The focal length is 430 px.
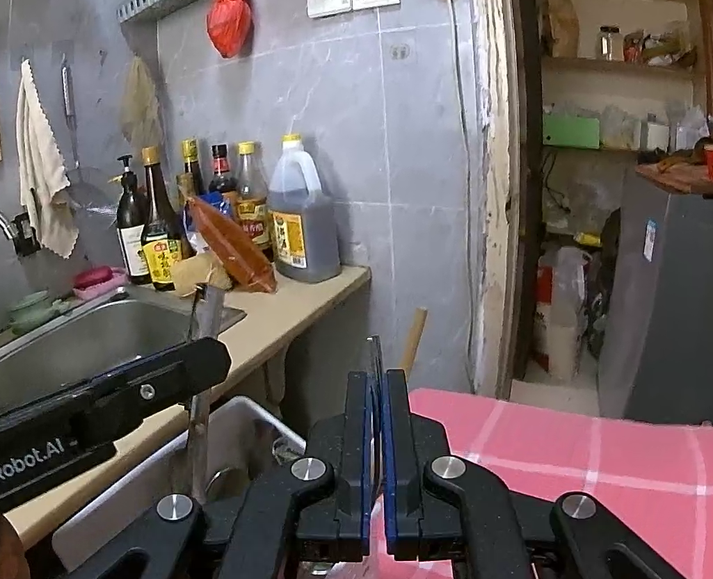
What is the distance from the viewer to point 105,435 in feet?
0.310

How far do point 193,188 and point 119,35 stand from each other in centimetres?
42.8

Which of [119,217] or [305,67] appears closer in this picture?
[305,67]

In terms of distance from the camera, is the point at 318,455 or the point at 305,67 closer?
the point at 318,455

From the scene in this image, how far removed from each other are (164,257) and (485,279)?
1.859ft

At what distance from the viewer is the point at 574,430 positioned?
343 mm

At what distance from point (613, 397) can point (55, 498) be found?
1.407m

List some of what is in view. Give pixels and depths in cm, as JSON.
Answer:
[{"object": "beige counter", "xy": [295, 321], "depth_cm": 61.6}, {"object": "grey appliance", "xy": [711, 307], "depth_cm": 78.8}, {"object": "pink-clothed table", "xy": [642, 488], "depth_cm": 25.7}, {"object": "steel sink", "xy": [86, 342], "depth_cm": 70.5}]

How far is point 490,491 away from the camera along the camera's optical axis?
0.231 feet

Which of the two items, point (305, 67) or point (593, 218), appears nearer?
point (305, 67)

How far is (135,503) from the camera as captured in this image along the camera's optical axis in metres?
0.141

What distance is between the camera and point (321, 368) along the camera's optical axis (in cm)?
94.5

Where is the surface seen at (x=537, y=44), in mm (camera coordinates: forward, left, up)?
(1193, -615, 832)

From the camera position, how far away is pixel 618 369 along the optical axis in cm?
113.7

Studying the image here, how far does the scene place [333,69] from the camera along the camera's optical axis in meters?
0.667

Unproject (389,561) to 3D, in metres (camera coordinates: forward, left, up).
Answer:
(0.264, -0.022, -0.197)

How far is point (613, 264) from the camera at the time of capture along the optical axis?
4.659 feet

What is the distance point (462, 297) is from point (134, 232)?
2.054ft
